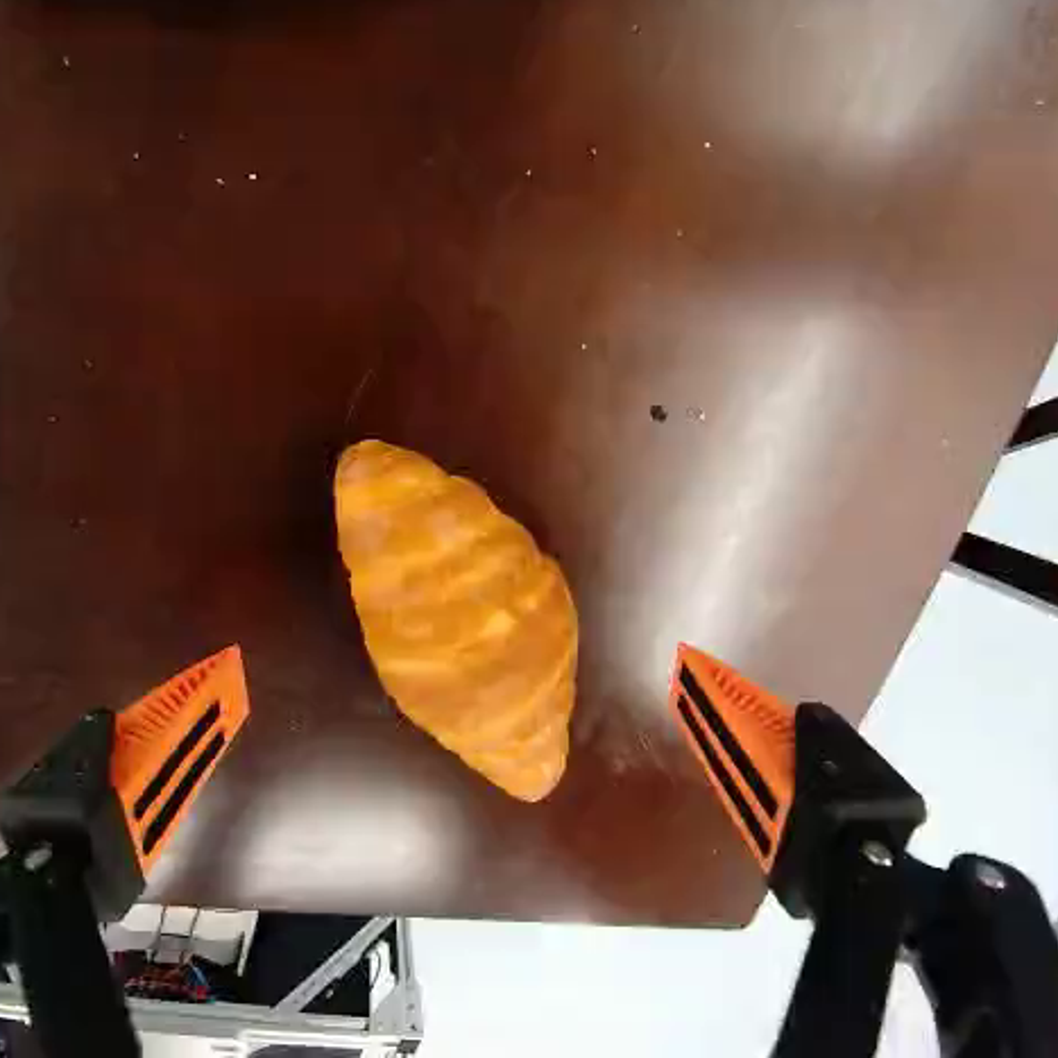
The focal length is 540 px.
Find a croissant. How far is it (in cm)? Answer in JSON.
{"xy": [465, 610], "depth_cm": 15.5}
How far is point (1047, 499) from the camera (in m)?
1.124
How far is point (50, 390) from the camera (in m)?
0.159
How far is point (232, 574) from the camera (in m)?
0.184
